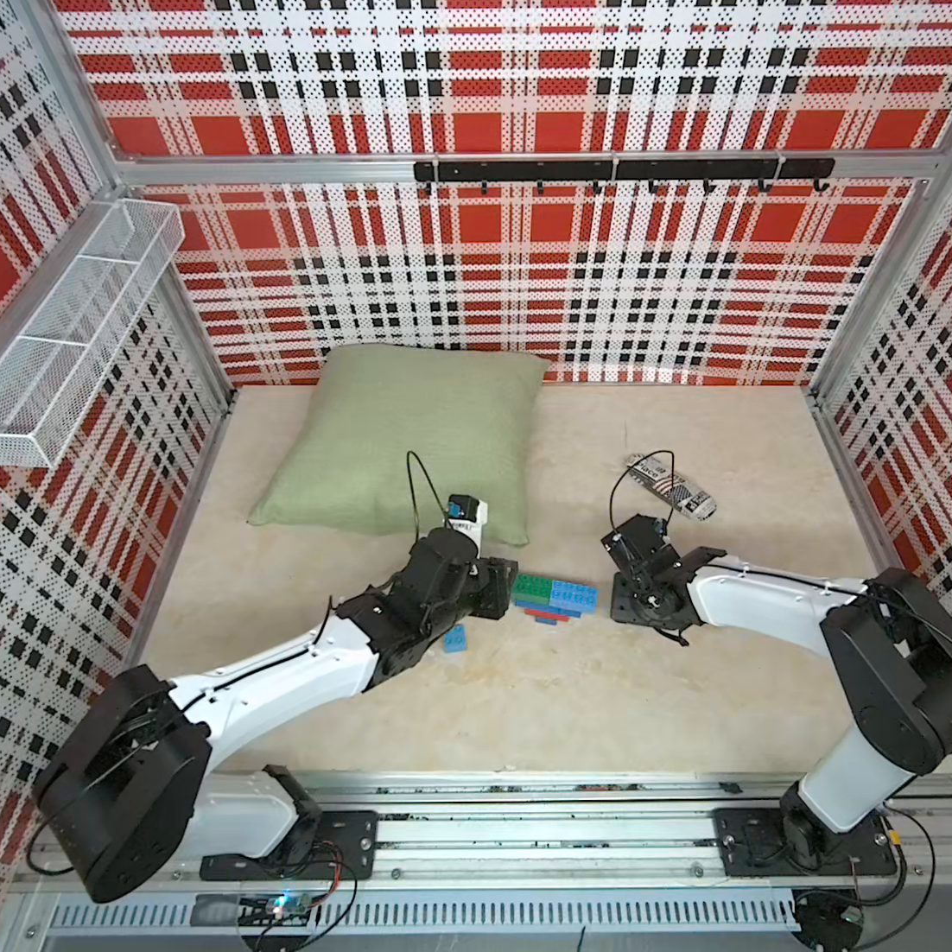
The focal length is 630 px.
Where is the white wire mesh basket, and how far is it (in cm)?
(28, 415), 69.6 cm
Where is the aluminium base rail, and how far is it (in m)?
(368, 858), 0.735 m
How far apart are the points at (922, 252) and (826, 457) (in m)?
0.36
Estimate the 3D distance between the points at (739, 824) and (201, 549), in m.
0.86
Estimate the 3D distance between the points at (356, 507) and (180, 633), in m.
0.31
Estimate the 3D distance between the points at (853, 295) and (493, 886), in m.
1.07
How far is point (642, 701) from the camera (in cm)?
86.8
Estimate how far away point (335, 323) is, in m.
1.17
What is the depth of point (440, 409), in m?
1.01
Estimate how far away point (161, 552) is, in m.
1.06
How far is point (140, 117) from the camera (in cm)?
87.3
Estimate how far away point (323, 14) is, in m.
0.78
